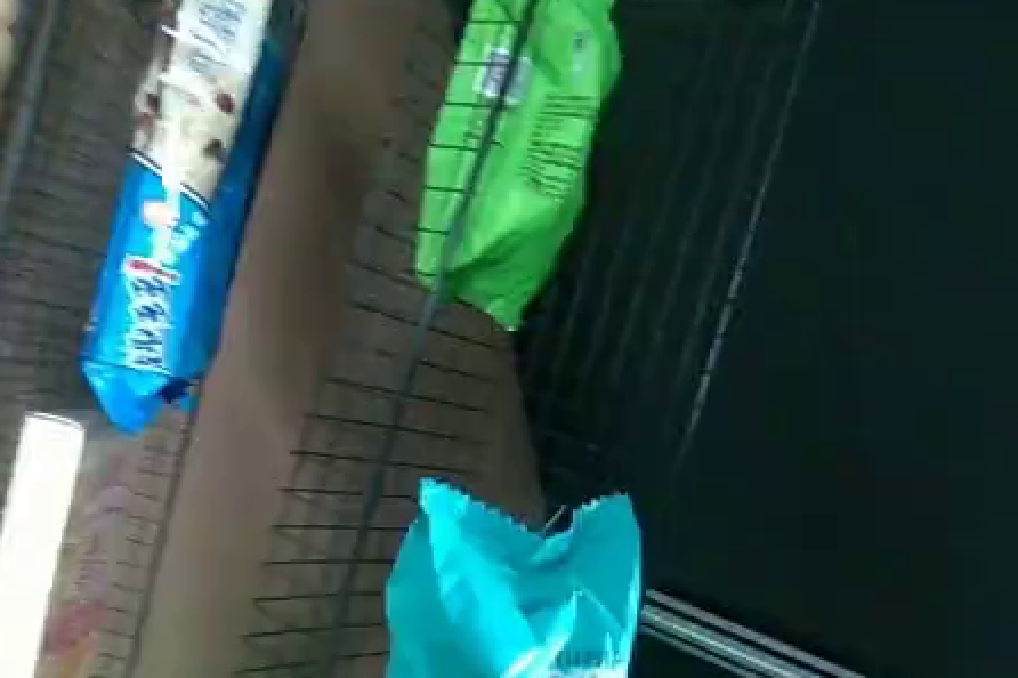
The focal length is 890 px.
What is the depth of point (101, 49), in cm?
53.2
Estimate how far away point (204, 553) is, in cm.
69.5
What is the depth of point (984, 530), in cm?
80.0
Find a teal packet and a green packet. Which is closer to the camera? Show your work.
Teal packet: at (512, 622), depth ≈ 15.6 cm
Green packet: at (523, 213), depth ≈ 28.6 cm
Comparison: 15.6 < 28.6
Answer: teal packet
